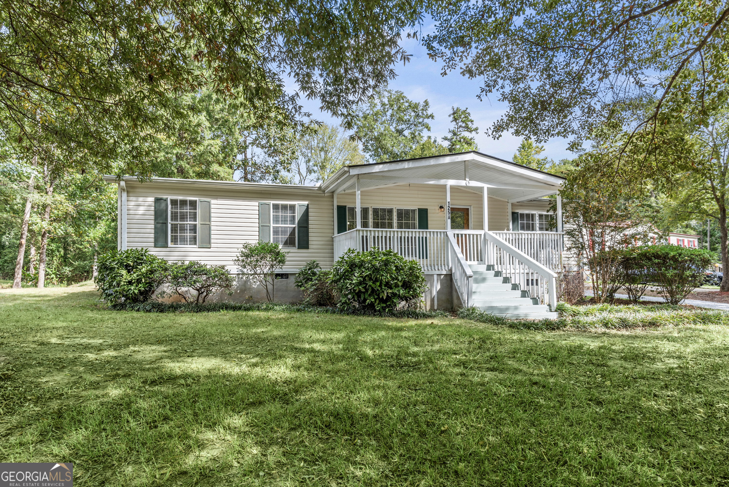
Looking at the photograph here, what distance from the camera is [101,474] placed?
209 centimetres

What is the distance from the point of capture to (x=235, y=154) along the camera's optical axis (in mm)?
21531

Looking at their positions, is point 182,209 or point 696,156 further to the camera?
point 182,209

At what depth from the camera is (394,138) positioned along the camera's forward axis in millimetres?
25250

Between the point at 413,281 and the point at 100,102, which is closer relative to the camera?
the point at 100,102

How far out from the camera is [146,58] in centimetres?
482

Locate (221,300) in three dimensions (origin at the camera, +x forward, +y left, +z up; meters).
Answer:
(10.62, 4.08, -1.63)

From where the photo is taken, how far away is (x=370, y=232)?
31.9 feet

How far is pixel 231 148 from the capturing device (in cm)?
2123

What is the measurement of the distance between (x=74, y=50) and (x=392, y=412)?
19.6 ft

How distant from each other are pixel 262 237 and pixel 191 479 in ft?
31.8

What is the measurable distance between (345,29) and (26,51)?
15.2 ft

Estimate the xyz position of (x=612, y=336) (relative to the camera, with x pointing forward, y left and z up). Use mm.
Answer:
(6293, -4195, -1576)

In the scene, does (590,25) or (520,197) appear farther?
(520,197)

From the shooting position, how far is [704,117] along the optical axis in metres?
5.35

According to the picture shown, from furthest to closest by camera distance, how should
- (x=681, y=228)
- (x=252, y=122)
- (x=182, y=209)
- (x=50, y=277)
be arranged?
(x=681, y=228) > (x=50, y=277) > (x=182, y=209) > (x=252, y=122)

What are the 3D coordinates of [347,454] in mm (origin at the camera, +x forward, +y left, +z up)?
(2299, 103, -1303)

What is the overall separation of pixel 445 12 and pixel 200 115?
14.0 meters

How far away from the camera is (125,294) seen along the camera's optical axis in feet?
29.2

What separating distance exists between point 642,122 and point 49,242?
27852 millimetres

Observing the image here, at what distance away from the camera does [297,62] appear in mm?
5180

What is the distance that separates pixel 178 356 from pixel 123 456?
2.40 meters

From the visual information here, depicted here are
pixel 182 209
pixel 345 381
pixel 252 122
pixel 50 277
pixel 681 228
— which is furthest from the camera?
pixel 681 228
